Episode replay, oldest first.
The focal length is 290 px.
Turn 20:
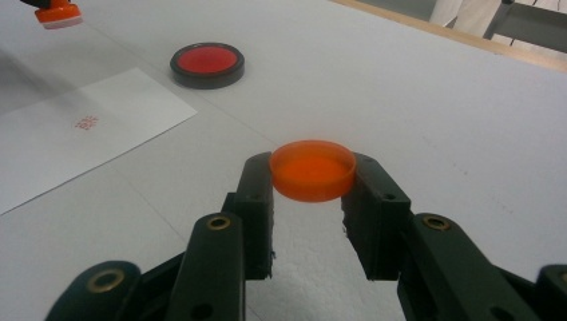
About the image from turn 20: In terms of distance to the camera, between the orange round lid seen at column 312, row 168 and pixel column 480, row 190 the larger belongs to pixel column 480, row 190.
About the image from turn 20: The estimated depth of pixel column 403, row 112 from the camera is 24.9cm.
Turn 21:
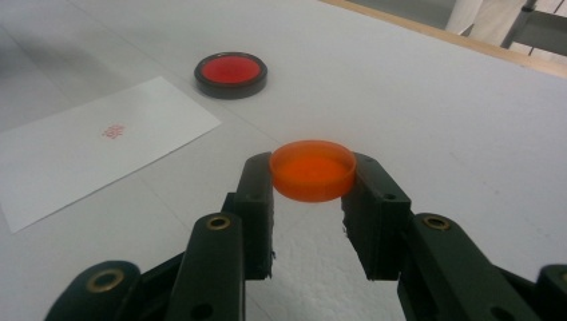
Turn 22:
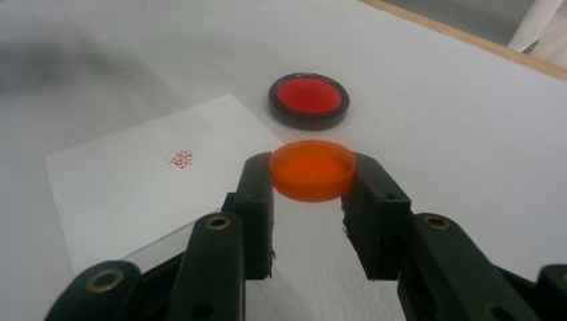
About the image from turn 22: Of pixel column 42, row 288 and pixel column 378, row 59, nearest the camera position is pixel column 42, row 288.
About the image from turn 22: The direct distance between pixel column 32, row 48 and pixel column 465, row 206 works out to 41.7cm.
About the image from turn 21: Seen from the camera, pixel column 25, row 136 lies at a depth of 21.7cm.
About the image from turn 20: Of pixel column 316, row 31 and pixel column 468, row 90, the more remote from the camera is pixel column 316, row 31.
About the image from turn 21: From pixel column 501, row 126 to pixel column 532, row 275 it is 14.2cm.
